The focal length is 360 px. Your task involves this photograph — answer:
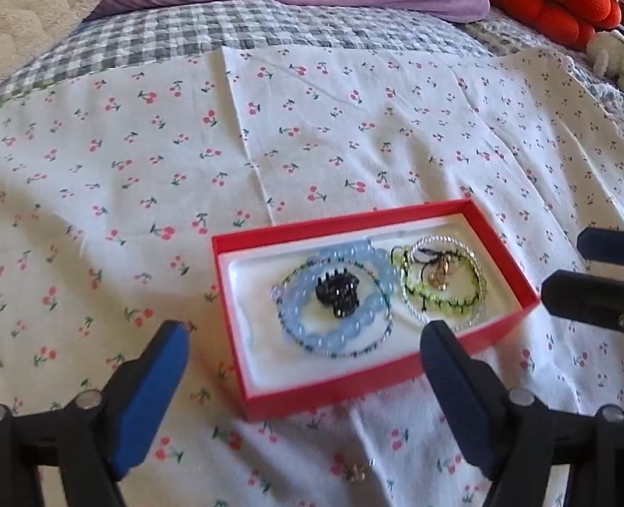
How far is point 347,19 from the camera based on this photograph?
432 mm

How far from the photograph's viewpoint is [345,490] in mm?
168

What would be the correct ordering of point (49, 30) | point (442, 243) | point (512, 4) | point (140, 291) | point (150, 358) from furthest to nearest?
1. point (512, 4)
2. point (49, 30)
3. point (442, 243)
4. point (140, 291)
5. point (150, 358)

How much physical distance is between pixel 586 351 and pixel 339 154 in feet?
0.919

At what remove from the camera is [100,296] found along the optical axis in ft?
0.641

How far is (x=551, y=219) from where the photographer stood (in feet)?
1.006

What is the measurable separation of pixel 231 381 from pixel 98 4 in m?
0.556

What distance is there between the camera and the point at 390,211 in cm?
21.7

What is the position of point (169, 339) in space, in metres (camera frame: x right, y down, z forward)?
(-0.043, 0.027, 0.102)

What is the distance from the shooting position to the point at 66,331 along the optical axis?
187 millimetres

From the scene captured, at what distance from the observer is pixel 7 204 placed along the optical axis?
0.725 ft

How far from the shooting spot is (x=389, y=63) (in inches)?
14.80

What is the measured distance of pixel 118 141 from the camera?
27.8 centimetres

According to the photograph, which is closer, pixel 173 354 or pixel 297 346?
pixel 173 354

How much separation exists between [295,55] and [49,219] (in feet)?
0.929

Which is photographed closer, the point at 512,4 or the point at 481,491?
the point at 481,491

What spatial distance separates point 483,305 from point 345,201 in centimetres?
13.3

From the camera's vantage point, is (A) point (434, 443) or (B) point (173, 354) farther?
(A) point (434, 443)

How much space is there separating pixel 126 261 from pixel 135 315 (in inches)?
1.71

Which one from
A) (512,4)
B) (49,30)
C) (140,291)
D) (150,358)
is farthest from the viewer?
(512,4)

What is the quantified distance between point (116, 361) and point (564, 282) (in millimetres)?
229

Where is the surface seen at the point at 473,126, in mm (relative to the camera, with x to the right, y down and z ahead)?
(182, -139, 353)

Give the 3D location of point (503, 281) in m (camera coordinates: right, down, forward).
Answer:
(0.126, 0.020, 0.212)
